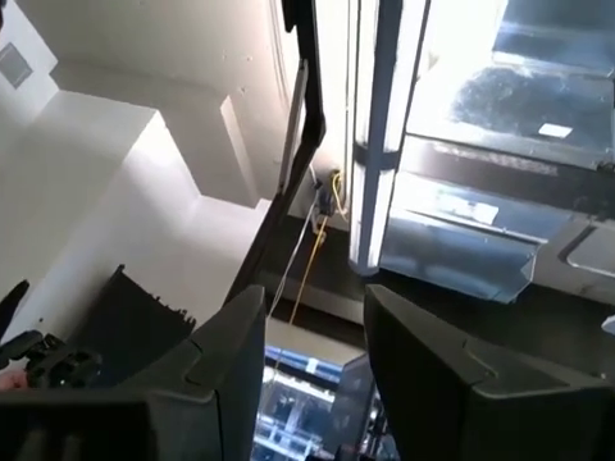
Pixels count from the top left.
Prompt: How far does the camera sit from the spot at pixel (x=18, y=231)? Use a full sentence.
Response: The depth of the spot at pixel (x=18, y=231) is 2.89 meters.

Prompt: What's the z-distance of the spot at pixel (x=541, y=309) from the camera? Use a full sentence.
Response: The spot at pixel (x=541, y=309) lies at roughly 3.58 meters from the camera.

Prompt: Hey, which is nearer the camera, the spot at pixel (x=214, y=113) or the spot at pixel (x=192, y=22)? Use a full sentence.
Response: In the depth comparison of the spot at pixel (x=214, y=113) and the spot at pixel (x=192, y=22), the closer one is the spot at pixel (x=192, y=22).

